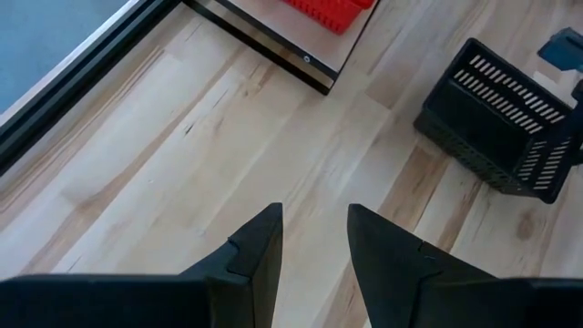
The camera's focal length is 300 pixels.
Robot, how far forward along the gripper's axis is the black basket @ (490, 113) from your fingertips in centimeters? No need to be exact. Say it as you would aloud.
Answer:
Twenty-seven centimetres
side-to-side offset of the black basket @ (490, 113) from fingertips
I need it in centimeters. No need to be exact. Say it as you would aloud.
Answer:
Right twenty-three centimetres
